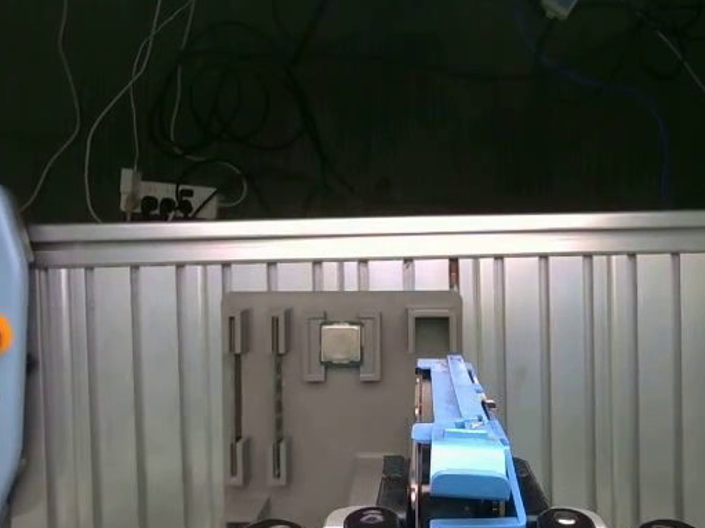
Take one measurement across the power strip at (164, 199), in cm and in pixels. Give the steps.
Actual size ≈ 22.4 cm
Edge pixels: (120, 189), (217, 211)
Size in pixels = √((217 − 120)² + (211 − 189)²) = 99 px
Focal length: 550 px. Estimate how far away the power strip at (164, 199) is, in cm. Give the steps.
Depth = focal length × actual size / size in pixels = 550 × 22.4 / 99 = 124.4 cm
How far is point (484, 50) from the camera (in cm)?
132.0
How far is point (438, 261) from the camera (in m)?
0.483
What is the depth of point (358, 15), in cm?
131.0
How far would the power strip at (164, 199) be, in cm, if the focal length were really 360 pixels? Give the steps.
Depth = focal length × actual size / size in pixels = 360 × 22.4 / 99 = 81.5 cm
